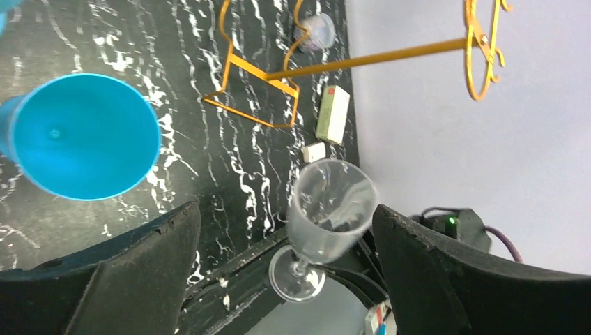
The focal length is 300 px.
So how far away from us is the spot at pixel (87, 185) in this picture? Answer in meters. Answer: 0.216 m
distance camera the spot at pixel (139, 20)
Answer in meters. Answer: 0.359 m
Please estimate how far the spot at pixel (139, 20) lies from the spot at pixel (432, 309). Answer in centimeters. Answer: 41.6 cm
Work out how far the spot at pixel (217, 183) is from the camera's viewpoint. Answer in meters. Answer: 0.464 m
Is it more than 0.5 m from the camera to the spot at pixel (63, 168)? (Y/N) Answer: N
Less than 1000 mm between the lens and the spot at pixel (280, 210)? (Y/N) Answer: Y
